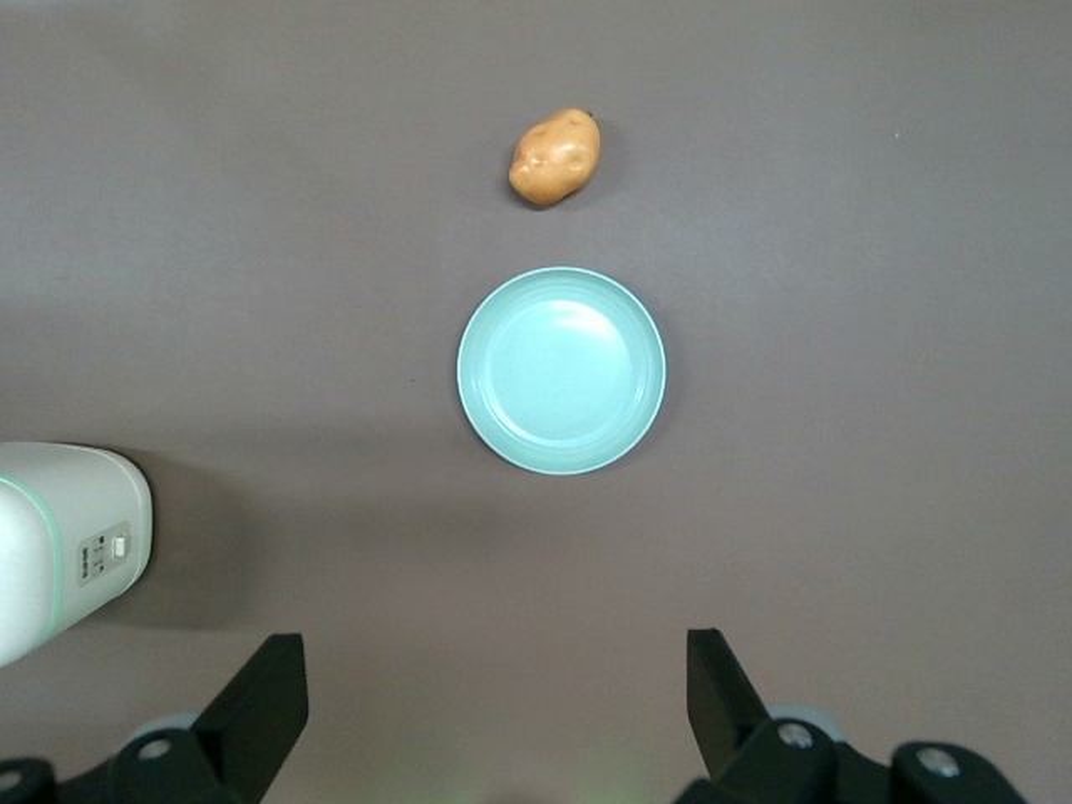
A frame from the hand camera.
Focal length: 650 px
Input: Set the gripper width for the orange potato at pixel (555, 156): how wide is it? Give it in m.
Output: 0.088 m.
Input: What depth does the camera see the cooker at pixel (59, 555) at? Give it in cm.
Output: 52.7 cm.
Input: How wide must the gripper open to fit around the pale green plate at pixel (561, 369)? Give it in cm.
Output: 19.9 cm.
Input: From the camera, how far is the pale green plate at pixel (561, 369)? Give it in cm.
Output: 62.7 cm.
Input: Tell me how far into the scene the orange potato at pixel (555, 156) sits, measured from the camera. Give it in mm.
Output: 563 mm.
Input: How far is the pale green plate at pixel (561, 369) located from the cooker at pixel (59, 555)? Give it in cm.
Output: 45.7 cm.
